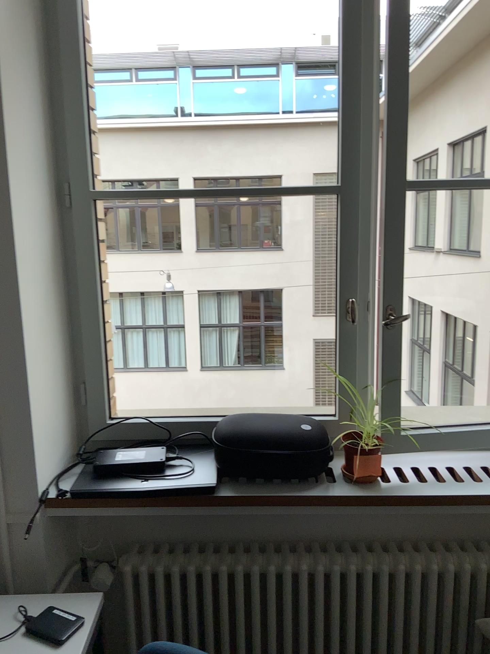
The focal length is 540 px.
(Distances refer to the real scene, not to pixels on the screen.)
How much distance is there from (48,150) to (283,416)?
102cm

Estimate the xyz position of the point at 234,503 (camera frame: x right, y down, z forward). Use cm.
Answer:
(-2, 50, 147)

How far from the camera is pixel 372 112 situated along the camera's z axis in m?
1.57

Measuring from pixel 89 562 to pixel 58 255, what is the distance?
3.04 ft

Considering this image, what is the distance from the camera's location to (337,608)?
1594mm

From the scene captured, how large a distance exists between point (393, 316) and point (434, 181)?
4.80 ft

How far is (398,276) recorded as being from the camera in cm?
149

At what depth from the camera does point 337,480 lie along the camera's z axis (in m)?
1.51

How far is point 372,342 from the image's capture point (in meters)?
1.59

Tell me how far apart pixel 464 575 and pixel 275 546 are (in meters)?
0.55

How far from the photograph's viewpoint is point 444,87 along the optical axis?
3559mm

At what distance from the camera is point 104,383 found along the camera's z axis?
172 cm

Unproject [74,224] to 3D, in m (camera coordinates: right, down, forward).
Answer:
(-0.50, -0.28, 1.61)

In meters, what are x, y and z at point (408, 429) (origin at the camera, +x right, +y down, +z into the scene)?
(0.51, 0.34, 1.67)

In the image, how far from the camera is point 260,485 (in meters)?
1.51

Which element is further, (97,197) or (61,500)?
(97,197)

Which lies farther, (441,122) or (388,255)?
(441,122)

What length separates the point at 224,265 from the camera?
3518mm

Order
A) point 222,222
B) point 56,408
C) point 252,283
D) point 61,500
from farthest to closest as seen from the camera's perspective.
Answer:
point 222,222 > point 252,283 > point 56,408 > point 61,500

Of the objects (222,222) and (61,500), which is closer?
(61,500)

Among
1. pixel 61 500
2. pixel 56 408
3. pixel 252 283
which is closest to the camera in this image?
pixel 61 500

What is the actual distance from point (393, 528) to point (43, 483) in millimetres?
1033

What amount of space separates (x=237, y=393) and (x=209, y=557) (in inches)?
87.3
